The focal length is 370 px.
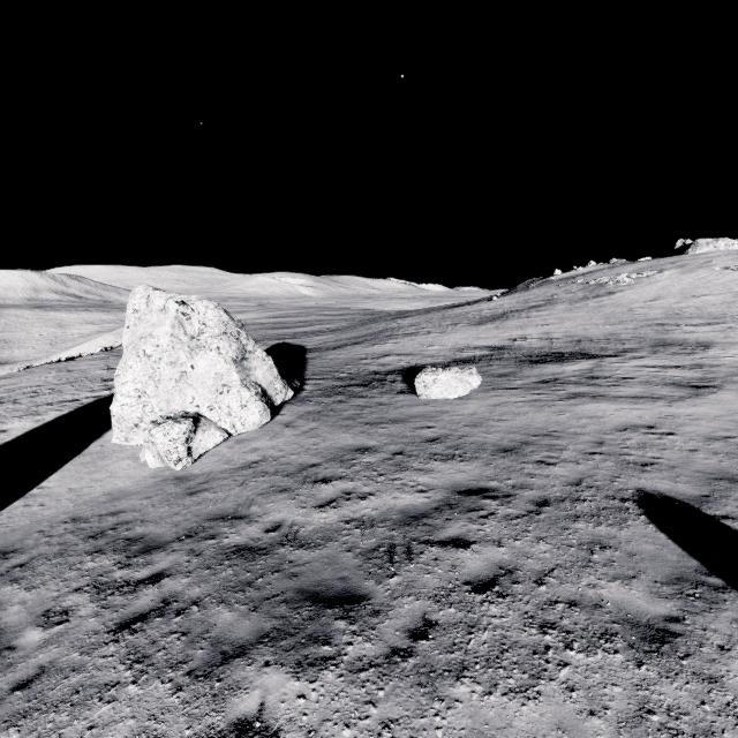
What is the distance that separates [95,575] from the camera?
758cm

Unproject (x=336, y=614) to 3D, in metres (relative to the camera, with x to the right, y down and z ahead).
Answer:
(-0.49, 3.68, 5.55)

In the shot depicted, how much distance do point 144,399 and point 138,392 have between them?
0.99 ft

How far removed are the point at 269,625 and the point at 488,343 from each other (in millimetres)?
24283

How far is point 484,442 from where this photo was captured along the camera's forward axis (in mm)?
11141

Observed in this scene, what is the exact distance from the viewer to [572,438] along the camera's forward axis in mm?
10945

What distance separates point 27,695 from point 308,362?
2384cm

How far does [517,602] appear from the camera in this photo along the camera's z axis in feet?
18.1

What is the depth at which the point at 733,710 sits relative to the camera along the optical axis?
13.2ft

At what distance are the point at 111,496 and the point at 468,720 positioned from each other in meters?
11.6

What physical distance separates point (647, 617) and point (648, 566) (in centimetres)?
114

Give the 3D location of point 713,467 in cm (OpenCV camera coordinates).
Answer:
(832, 238, 892)

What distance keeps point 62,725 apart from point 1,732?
90cm

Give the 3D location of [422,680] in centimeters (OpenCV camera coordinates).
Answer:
(66, 381, 451)

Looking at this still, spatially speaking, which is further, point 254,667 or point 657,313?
point 657,313

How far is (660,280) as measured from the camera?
41062 mm

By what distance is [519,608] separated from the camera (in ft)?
17.8

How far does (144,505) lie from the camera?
1034cm

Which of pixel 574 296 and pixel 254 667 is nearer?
pixel 254 667

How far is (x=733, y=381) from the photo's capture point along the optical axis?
14961 millimetres

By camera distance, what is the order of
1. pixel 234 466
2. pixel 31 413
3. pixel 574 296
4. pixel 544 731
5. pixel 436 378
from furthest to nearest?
pixel 574 296 → pixel 31 413 → pixel 436 378 → pixel 234 466 → pixel 544 731

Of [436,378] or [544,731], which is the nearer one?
[544,731]

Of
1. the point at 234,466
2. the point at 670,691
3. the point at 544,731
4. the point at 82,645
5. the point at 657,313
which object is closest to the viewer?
the point at 544,731
